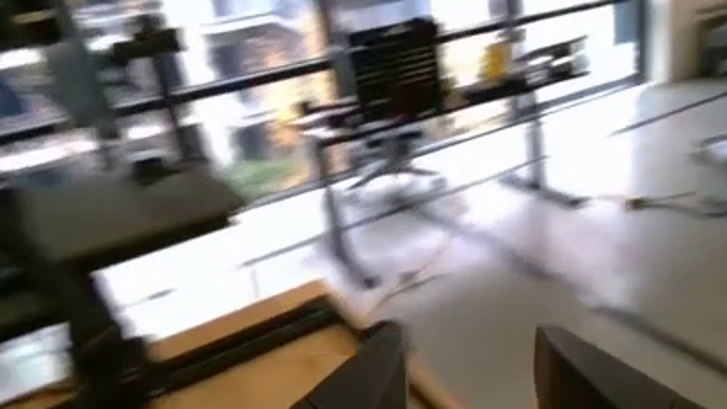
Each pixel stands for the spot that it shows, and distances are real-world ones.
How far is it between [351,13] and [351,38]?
1785 mm

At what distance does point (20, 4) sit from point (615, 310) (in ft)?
7.744

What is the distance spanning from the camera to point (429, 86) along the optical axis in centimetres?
276.5

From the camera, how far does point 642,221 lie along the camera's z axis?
3.103 metres

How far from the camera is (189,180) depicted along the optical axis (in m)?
1.532

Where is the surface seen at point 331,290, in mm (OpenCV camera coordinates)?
(-60, 171, 1140)

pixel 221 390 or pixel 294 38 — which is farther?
pixel 294 38

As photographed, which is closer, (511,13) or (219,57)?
(219,57)

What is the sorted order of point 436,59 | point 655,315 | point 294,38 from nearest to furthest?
point 655,315, point 436,59, point 294,38

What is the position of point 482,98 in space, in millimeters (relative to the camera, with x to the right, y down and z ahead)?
(619, -541, 2973)

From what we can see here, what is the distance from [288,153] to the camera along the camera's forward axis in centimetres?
424.3

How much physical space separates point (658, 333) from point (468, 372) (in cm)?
79.5

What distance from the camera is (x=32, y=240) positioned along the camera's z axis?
2.985 feet

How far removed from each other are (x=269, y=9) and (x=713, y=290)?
3.166m

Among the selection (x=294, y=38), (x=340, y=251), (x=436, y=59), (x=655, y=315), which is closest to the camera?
(x=655, y=315)

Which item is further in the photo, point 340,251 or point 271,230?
point 271,230

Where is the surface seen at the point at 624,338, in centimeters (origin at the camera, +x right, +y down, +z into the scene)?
(105.6, 54.0, 220.1)

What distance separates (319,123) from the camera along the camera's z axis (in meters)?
2.899

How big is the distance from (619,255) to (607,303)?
47.3 centimetres

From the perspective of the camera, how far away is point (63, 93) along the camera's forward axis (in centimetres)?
140.9

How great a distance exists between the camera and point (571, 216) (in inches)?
131.28

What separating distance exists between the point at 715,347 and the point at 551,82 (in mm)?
1652

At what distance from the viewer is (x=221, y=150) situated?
13.340 feet
